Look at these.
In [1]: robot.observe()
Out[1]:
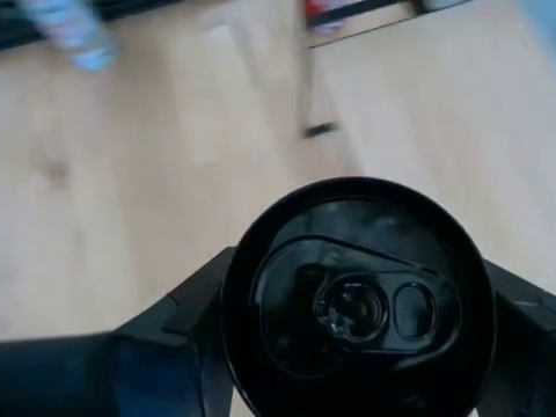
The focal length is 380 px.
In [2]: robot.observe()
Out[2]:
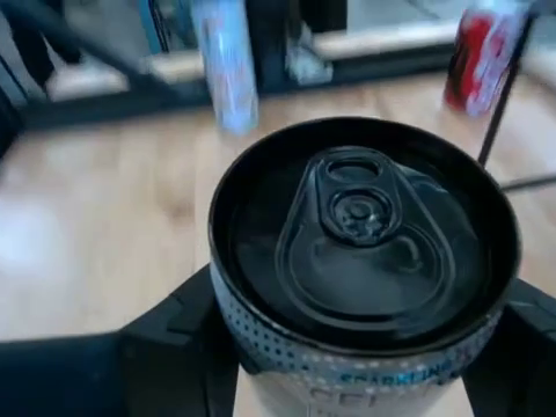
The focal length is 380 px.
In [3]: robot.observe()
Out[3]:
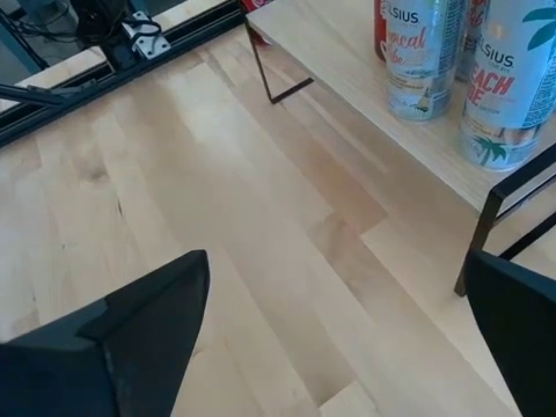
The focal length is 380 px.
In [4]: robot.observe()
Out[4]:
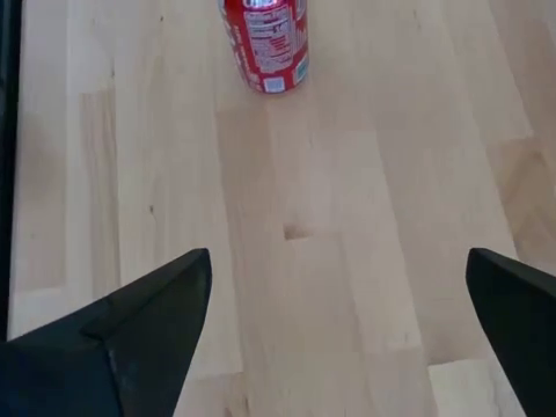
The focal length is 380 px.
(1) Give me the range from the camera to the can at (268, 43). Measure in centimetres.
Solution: about 28.4 cm
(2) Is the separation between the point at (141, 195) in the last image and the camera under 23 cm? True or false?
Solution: false
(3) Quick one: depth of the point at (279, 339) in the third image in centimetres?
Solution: about 39.8 cm
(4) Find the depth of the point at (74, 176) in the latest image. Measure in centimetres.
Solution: about 35.3 cm
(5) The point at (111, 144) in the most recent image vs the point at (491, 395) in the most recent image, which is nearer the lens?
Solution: the point at (491, 395) in the most recent image
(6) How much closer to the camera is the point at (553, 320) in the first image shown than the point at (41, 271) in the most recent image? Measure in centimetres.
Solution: 27.0 cm
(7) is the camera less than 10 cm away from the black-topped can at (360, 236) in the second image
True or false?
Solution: true
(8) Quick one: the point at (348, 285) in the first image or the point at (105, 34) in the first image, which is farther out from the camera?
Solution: the point at (105, 34) in the first image
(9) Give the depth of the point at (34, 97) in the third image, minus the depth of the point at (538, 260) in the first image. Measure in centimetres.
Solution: 42.9 cm
